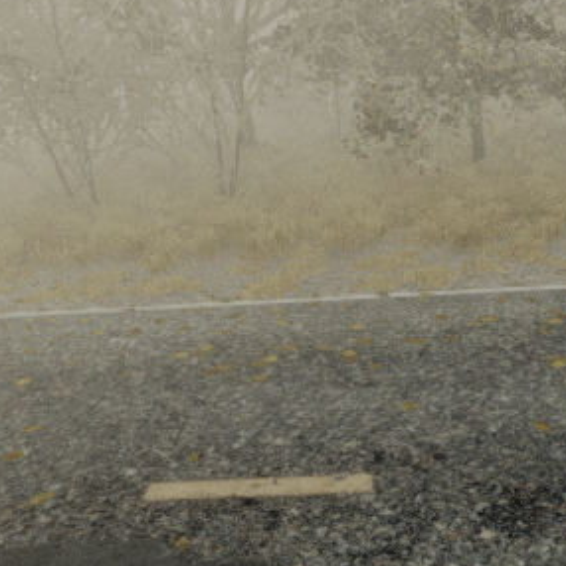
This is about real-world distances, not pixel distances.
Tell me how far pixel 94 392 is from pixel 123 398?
1.12ft

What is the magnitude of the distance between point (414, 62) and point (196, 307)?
789 centimetres

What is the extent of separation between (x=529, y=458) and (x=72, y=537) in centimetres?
296

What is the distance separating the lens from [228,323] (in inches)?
282

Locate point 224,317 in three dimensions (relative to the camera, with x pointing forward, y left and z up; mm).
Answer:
(7375, 612, -394)

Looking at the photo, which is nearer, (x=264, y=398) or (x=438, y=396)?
(x=438, y=396)

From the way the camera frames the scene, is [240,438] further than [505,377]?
No

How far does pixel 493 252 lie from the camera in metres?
8.98

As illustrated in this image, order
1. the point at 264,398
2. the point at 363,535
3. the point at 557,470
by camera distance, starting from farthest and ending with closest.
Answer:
the point at 264,398
the point at 557,470
the point at 363,535

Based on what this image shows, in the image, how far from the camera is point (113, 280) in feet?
31.0

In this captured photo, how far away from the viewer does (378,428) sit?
15.5 ft

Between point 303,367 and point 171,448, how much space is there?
148 cm

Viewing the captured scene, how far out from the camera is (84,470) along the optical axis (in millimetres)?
4775

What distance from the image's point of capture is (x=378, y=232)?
998 centimetres

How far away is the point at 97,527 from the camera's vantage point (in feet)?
13.7

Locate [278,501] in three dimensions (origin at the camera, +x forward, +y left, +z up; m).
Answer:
(4.13, 0.00, -1.40)

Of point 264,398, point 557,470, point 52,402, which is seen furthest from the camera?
point 52,402

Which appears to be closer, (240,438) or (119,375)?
(240,438)

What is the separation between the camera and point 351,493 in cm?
408

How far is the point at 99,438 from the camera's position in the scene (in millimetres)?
5150

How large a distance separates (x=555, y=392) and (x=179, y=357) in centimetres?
352

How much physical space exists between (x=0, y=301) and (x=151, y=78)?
661 centimetres

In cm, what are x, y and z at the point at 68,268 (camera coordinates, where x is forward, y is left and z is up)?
(1053, 328, 24)
